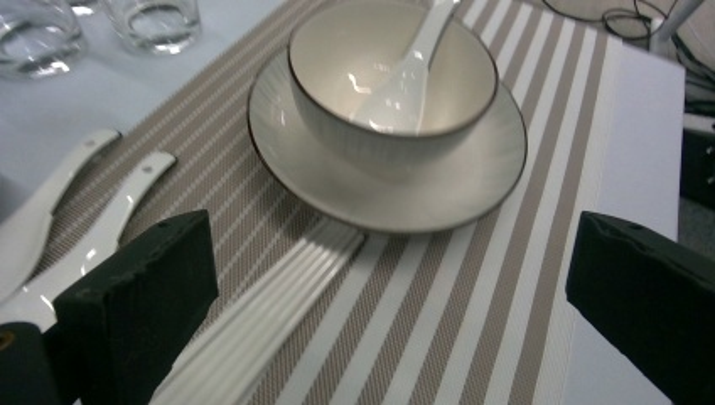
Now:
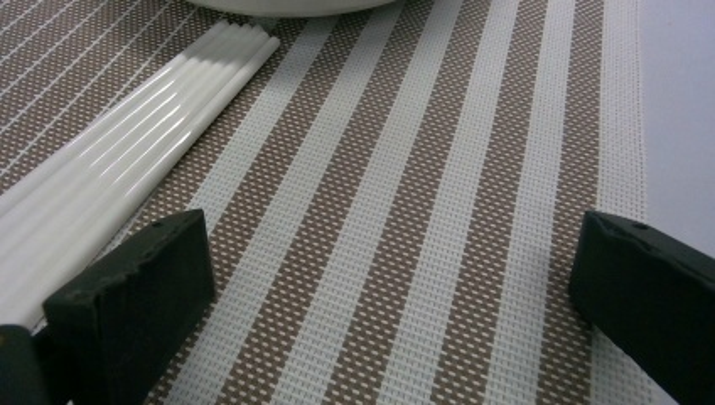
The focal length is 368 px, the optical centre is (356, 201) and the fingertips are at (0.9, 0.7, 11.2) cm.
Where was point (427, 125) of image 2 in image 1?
[447, 311]
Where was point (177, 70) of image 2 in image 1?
[302, 251]
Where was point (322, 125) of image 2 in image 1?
[385, 303]
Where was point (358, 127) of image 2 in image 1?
[406, 308]
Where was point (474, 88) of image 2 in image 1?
[479, 289]
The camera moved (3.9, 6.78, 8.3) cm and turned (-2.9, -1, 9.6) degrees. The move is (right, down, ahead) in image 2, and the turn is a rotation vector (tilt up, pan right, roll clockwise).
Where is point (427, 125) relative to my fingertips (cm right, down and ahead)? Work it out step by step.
Same point in image 1: (447, 311)
Lens distortion: small
Without the rotation = (447, 311) rotated by (2.9, 1, -9.6) degrees = (468, 275)
Shift in y = 275 − 125 = 150 px
Pixels from centre = 275 − 201 = 74 px
Depth = (focal length × move down − pixels from centre × move ahead) ÷ shift = (368 × 6.78 − 74 × 8.3) ÷ 150 = (2495.04 − 614.2) ÷ 150 = 1880.84 ÷ 150 = 12.5 cm
Right of the camera = (x − centre x) × depth ÷ focal length = (427 − 356) × 12.5 ÷ 368 = 2.4 cm
Down from the camera = (y − centre y) × depth ÷ focal length = (125 − 201) × 12.5 ÷ 368 = -2.6 cm
From the fingertips = (right, down, depth) − fingertips = (2.4, -2.6, 12.5) − (0.9, 0.7, 11.2) = (1.5, -3.3, 1.3) cm
Between the fingers? no
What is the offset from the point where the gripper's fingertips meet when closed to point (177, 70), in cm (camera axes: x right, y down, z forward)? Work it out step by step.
Same point in image 1: (302, 251)
Lens distortion: small
Without the rotation = (302, 251) rotated by (2.9, 1, -9.6) degrees = (316, 240)
Shift in y = 240 − 70 = 170 px
Pixels from centre = 240 − 201 = 39 px
Depth = (focal length × move down − pixels from centre × move ahead) ÷ shift = (368 × 6.78 − 39 × 8.3) ÷ 170 = (2495.04 − 323.7) ÷ 170 = 2171.34 ÷ 170 = 12.8 cm
Right of the camera = (x − centre x) × depth ÷ focal length = (177 − 356) × 12.8 ÷ 368 = -6.2 cm
Down from the camera = (y − centre y) × depth ÷ focal length = (70 − 201) × 12.8 ÷ 368 = -4.6 cm
From the fingertips = (right, down, depth) − fingertips = (-6.2, -4.6, 12.8) − (0.9, 0.7, 11.2) = (-7.1, -5.3, 1.6) cm
Between the fingers? no
